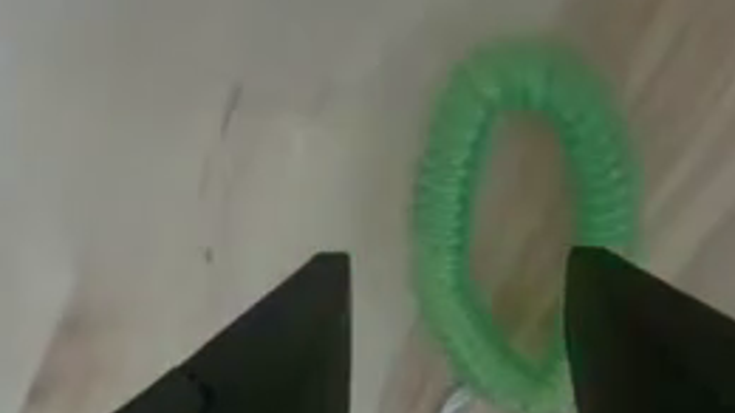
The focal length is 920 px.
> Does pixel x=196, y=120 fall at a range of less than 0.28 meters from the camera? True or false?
True
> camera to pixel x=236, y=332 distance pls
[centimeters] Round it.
8 centimeters
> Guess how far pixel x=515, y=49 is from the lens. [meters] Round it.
0.13 meters
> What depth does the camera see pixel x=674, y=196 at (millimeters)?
141 millimeters
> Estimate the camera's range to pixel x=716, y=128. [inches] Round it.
5 inches
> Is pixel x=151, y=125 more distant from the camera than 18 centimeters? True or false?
False
